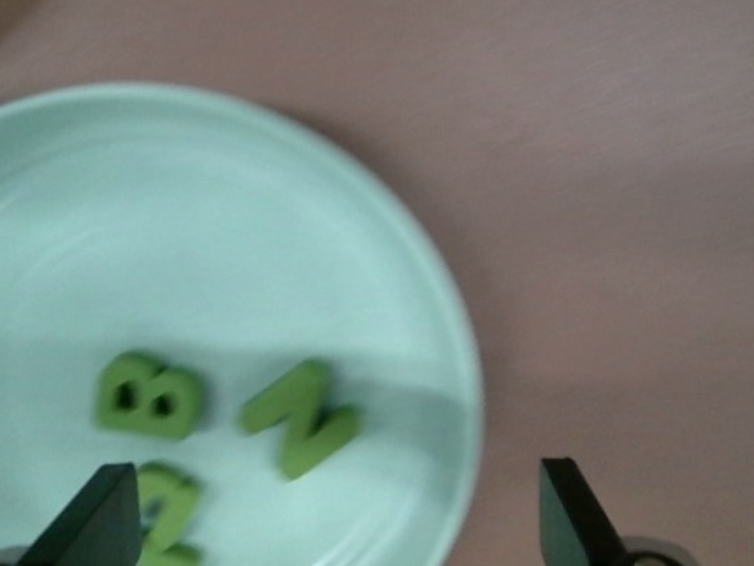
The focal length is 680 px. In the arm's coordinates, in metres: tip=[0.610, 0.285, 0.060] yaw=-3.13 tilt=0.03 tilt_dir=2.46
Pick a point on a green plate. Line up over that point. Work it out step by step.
Green plate: at (78, 227)
Going straight down, the gripper lands at: (345, 383)
Offset right in the image ~ -0.081 m
Offset up in the image ~ 0.053 m
Image right, in the arm's axes = (cos(yaw), sin(yaw)) = (cos(-3.13), sin(-3.13)) = (-1.000, -0.012)
Image up, in the arm's axes = (-sin(yaw), cos(yaw)) = (0.012, -1.000)
Move = offset right * image right + offset up * image up = -0.081 * (-1.000, -0.012) + 0.053 * (0.012, -1.000) = (0.082, -0.052) m
Target = tip + move = (0.610, 0.285) + (0.082, -0.052) = (0.692, 0.233) m
Distance to move = sqrt(0.082**2 + (-0.052)**2) = 0.097 m
Lined up before moving (within 0.02 m)? 0.097 >= 0.02, so no
